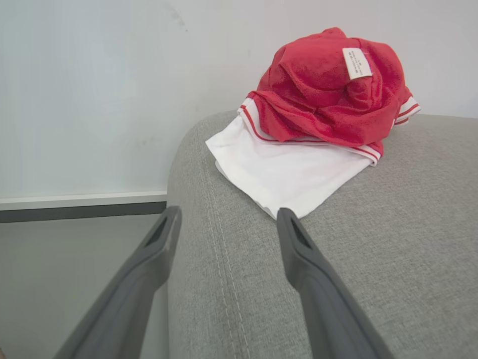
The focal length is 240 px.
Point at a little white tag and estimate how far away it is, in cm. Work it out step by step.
Pixel: (357, 63)
Edges: (353, 47), (361, 77)
Size in the image = √((361 - 353)² + (77 - 47)²) = 31 px
Actual size ≈ 2.6 cm
Depth = focal length × actual size / size in the image = 240 × 2.6 / 31 = 20.1 cm
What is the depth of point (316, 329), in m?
0.066
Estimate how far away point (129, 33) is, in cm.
37.4
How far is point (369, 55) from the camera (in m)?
0.204
